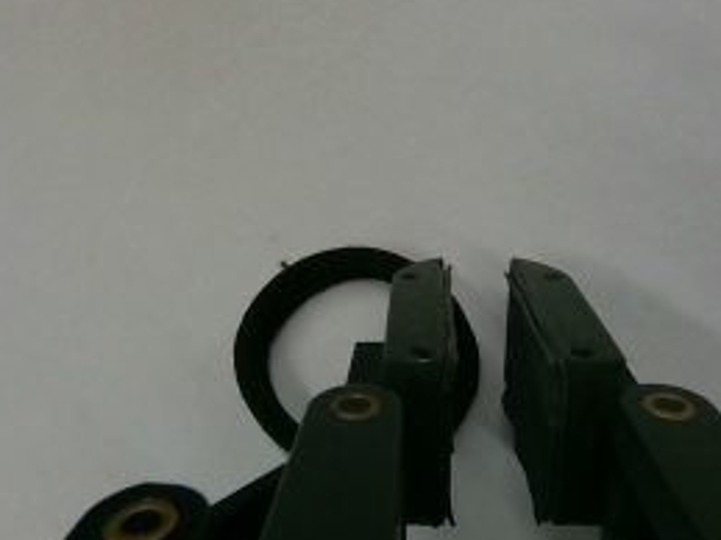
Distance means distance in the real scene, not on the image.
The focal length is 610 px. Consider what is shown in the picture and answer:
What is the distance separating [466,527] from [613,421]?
45 millimetres

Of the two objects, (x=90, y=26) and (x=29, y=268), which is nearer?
(x=29, y=268)

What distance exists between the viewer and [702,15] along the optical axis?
0.433ft

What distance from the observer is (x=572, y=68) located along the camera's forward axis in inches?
5.38

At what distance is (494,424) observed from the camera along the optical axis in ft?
0.331

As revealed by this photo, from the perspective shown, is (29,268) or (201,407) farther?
(29,268)

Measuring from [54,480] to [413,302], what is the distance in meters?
0.092

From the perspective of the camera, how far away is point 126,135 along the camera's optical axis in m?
0.171

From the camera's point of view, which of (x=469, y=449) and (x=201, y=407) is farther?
(x=201, y=407)

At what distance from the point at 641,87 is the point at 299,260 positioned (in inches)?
3.34

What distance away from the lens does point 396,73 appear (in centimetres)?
15.2

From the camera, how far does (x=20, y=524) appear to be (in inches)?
5.09

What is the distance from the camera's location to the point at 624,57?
133mm

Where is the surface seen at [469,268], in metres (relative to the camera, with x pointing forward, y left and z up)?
(0.123, -0.023, 0.000)

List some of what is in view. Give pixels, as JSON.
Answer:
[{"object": "black ring", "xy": [279, 340]}]

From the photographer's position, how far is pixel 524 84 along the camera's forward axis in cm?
13.9

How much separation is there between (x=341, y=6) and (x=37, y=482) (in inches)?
5.39

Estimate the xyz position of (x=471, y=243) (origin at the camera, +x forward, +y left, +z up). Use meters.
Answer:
(0.125, -0.024, 0.006)
